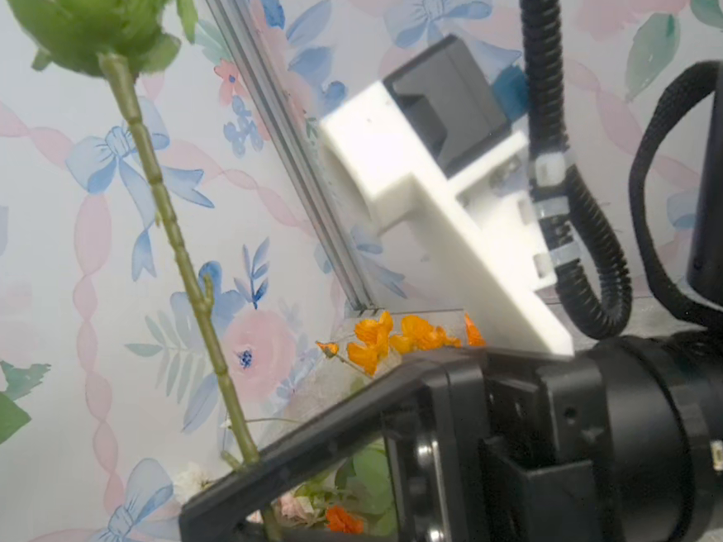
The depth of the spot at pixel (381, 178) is 14.5 cm.
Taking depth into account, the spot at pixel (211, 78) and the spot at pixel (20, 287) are 37.1 cm apart.
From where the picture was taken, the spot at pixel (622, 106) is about 65.0 cm away.
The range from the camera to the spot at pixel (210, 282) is 76.6 cm.
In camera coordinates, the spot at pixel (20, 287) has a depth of 58.0 cm.
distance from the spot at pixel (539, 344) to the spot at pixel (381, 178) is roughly 5.8 cm
